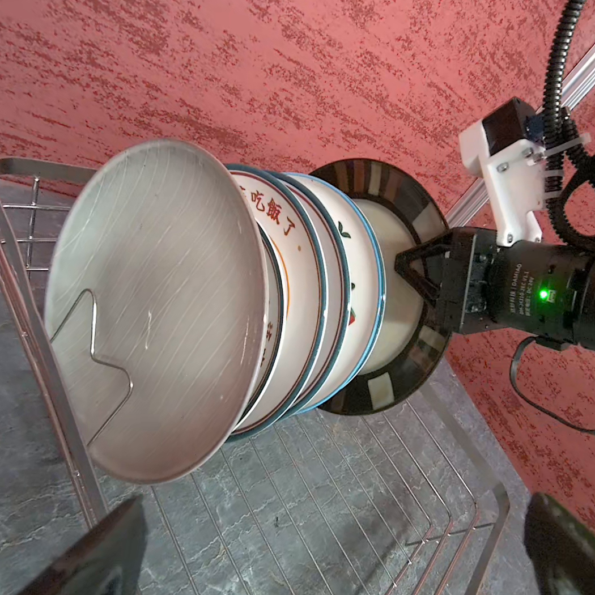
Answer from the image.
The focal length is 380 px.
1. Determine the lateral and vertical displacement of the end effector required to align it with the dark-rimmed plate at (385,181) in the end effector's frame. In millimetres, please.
49 millimeters right, 22 millimeters up
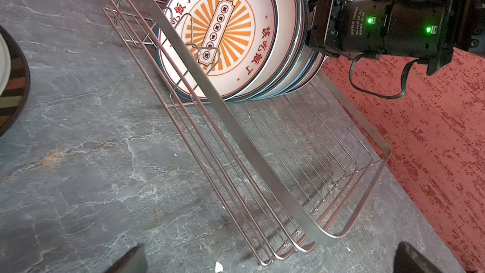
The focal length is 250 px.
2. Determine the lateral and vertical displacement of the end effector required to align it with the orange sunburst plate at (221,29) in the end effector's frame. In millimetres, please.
61 millimeters left, 34 millimeters up
